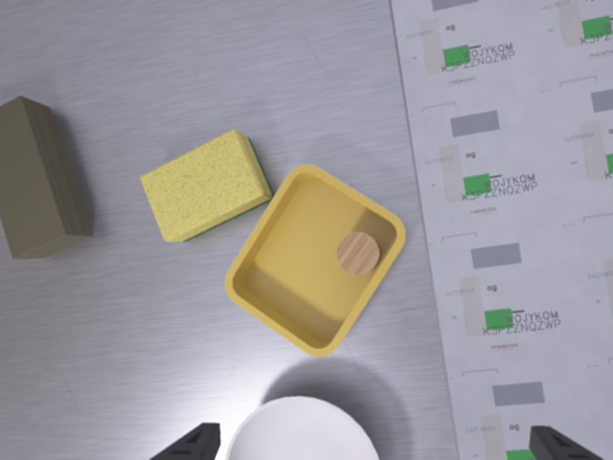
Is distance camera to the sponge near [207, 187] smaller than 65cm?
yep
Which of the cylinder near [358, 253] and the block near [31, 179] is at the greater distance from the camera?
Probably the block.
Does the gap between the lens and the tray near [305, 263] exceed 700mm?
nope
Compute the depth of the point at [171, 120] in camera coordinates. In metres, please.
0.384m or so.
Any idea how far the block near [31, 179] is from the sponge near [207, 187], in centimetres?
15.6cm
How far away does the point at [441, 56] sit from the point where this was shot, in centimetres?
115.1cm or so.
